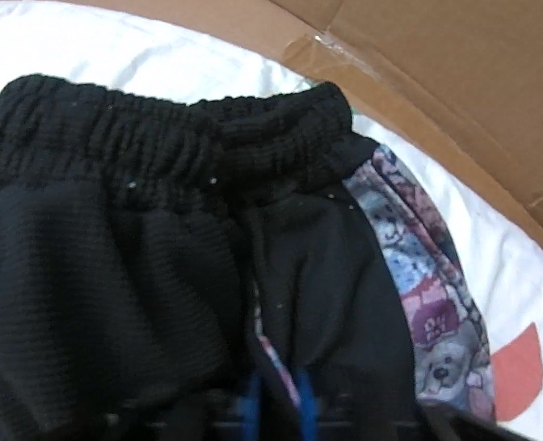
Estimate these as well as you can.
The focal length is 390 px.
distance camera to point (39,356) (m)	0.083
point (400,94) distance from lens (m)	0.276
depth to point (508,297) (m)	0.207
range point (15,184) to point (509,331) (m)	0.257
